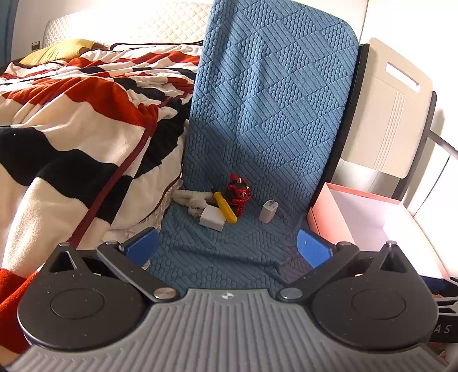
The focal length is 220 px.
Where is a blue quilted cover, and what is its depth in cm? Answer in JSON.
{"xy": [277, 65], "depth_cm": 41.8}
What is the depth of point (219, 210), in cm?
47.3
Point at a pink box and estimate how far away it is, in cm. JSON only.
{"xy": [366, 220], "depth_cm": 54.7}
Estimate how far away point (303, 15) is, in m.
0.36
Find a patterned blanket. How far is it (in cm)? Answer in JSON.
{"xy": [93, 129], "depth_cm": 30.7}
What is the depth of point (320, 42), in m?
0.38
